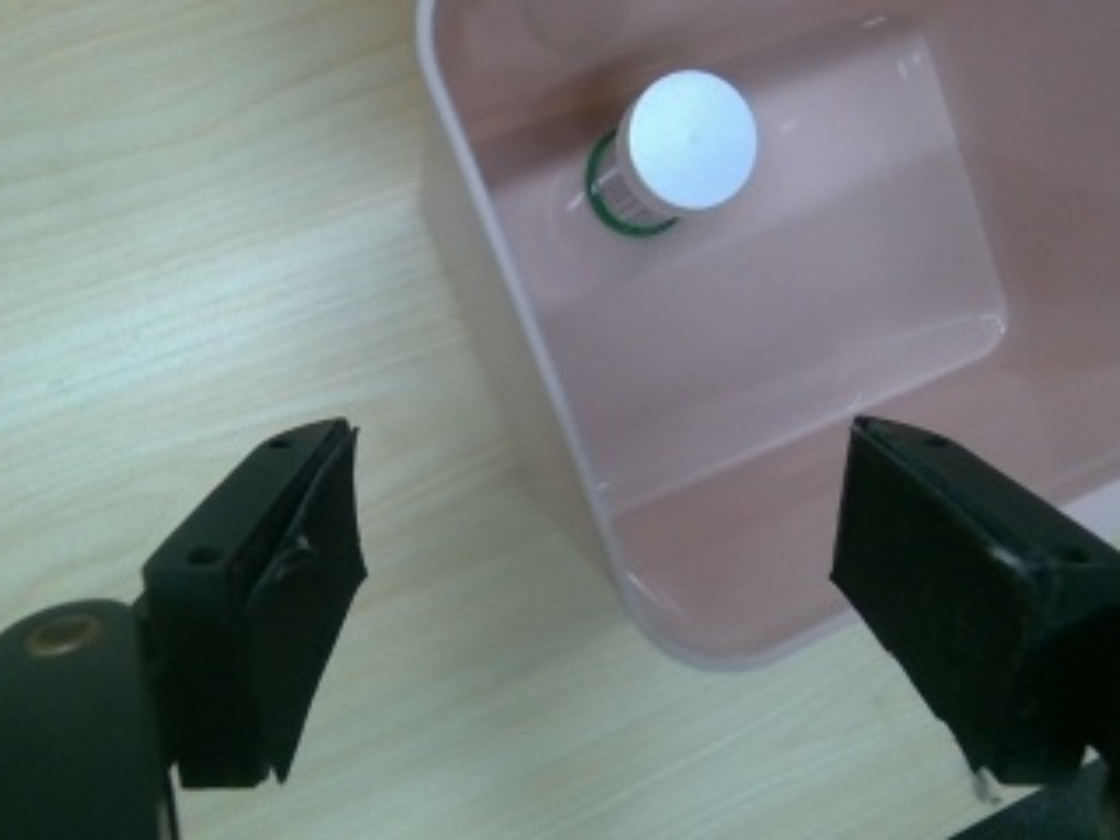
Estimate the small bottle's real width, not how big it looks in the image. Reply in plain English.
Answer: Around 3.7 centimeters across.
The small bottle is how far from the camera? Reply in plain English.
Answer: Roughly 22.1 centimeters from the viewpoint.
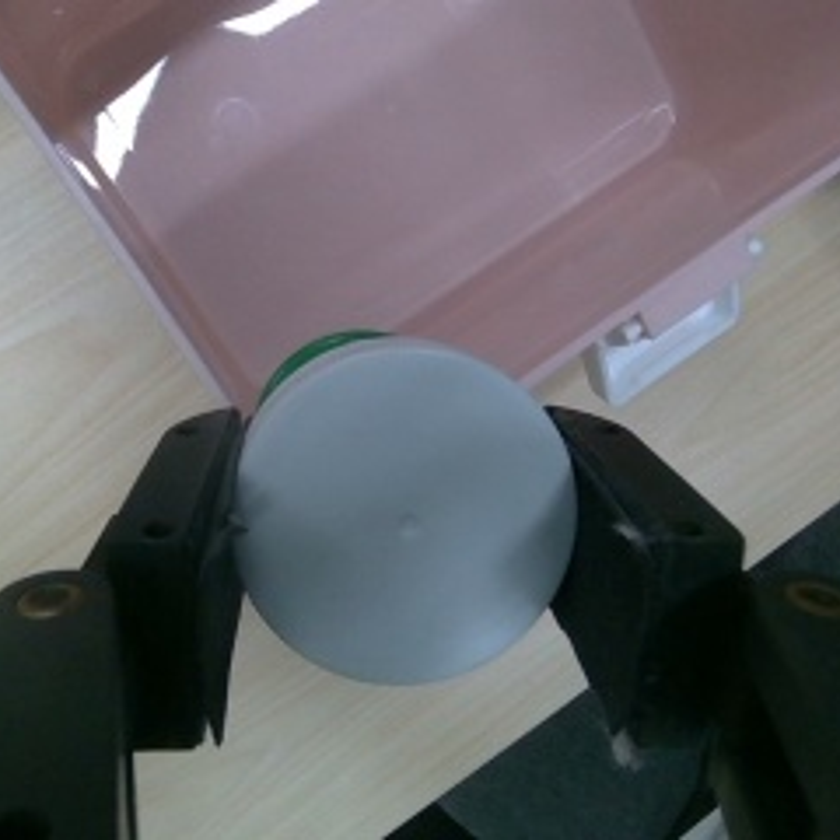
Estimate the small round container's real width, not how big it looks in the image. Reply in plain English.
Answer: Around 4.0 centimeters across.
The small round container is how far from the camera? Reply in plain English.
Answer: Roughly 8.8 centimeters from the viewpoint.
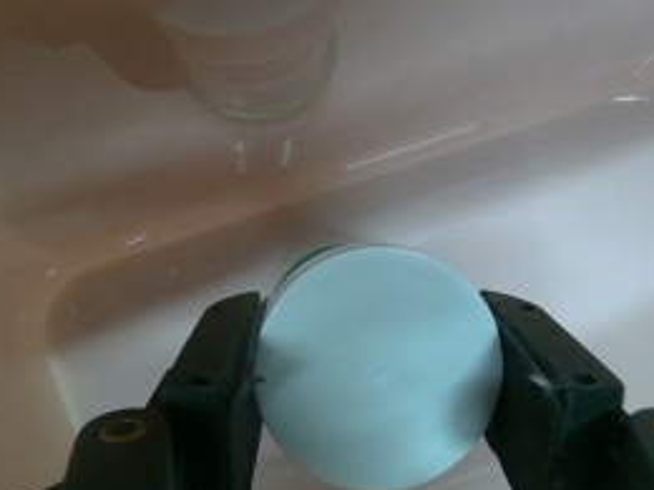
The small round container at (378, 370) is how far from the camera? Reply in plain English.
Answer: Roughly 8.7 centimeters from the viewpoint.
